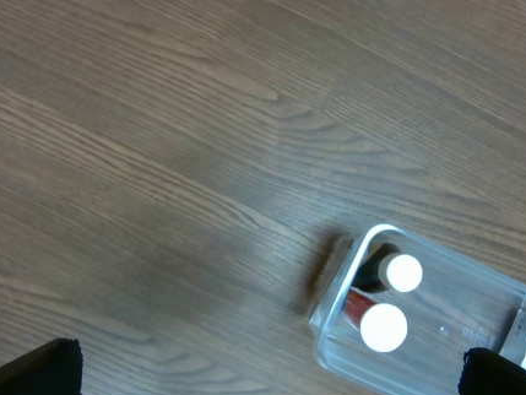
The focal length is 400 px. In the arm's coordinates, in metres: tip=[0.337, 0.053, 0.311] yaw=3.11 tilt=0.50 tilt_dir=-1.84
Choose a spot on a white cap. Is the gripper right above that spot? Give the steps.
White cap: at (384, 323)
Where the gripper would land: (229, 263)
Gap right in the image ≈ 0.106 m
Gap up in the image ≈ -0.032 m
Image right, in the arm's axes = (cos(yaw), sin(yaw)) = (cos(3.11), sin(3.11)) = (-1.000, 0.032)
Image up, in the arm's axes = (-sin(yaw), cos(yaw)) = (-0.032, -1.000)
Move = gap right × image right + gap up × image up = 0.106 × (-1.000, 0.032) + (-0.032) × (-0.032, -1.000) = (-0.105, 0.035) m
New position = tip + move = (0.337, 0.053) + (-0.105, 0.035) = (0.232, 0.088) m
Length of the move = √((-0.105)² + 0.035²) = 0.111 m
Lined up (within 0.02 m)? 0.111 ≥ 0.02, so no
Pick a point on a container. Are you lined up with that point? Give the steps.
Container: at (468, 307)
Where the gripper would land: (229, 263)
Gap right in the image ≈ 0.264 m
Gap up in the image ≈ -0.048 m
Image right, in the arm's axes = (cos(yaw), sin(yaw)) = (cos(3.11), sin(3.11)) = (-1.000, 0.032)
Image up, in the arm's axes = (-sin(yaw), cos(yaw)) = (-0.032, -1.000)
Move = gap right × image right + gap up × image up = 0.264 × (-1.000, 0.032) + (-0.048) × (-0.032, -1.000) = (-0.262, 0.056) m
New position = tip + move = (0.337, 0.053) + (-0.262, 0.056) = (0.075, 0.109) m
Length of the move = √((-0.262)² + 0.056²) = 0.268 m
Lined up (within 0.02 m)? 0.268 ≥ 0.02, so no
